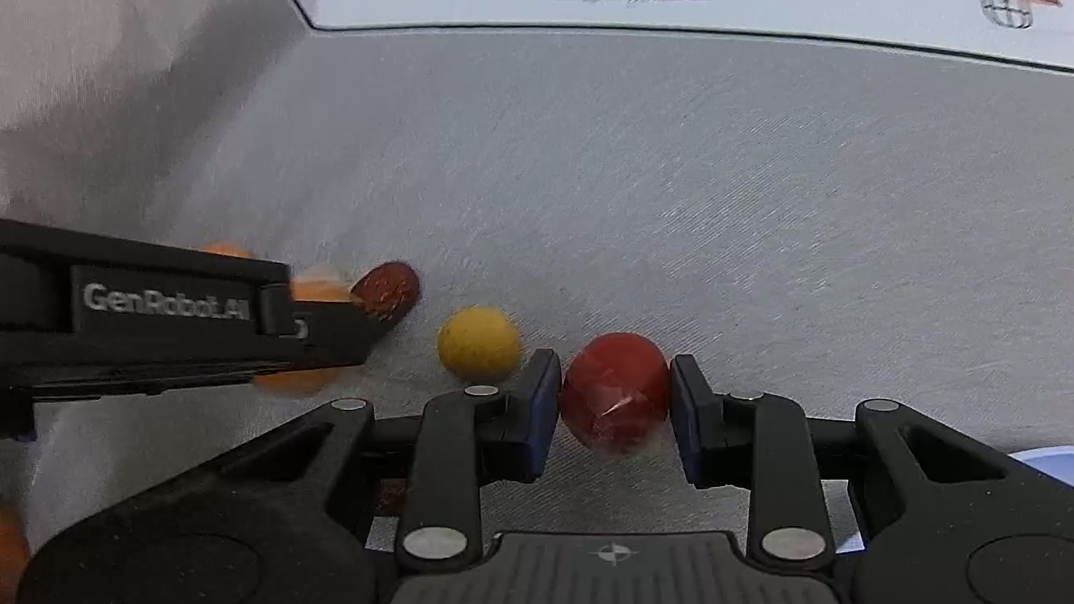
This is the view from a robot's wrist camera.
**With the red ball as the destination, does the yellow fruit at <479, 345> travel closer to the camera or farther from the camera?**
Closer

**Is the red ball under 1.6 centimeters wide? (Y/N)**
N

